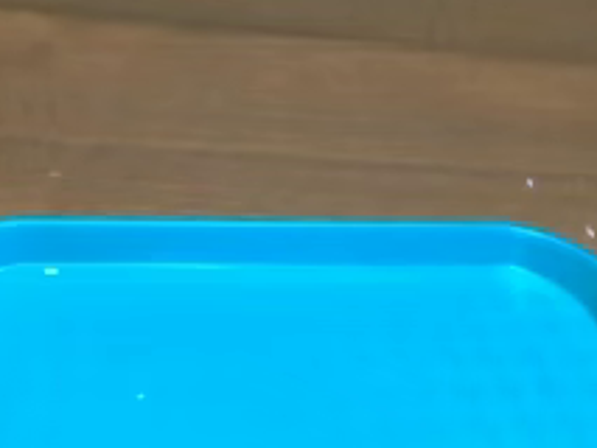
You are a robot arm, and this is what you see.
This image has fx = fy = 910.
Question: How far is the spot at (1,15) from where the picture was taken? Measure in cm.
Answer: 57.6 centimeters

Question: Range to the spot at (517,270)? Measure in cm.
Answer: 41.9 centimeters

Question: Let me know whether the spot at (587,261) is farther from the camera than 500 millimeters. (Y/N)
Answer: N

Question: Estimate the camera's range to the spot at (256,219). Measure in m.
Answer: 0.432 meters

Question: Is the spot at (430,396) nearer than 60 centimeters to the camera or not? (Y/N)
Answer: Y

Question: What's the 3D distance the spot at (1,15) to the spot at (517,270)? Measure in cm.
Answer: 36.6 centimeters

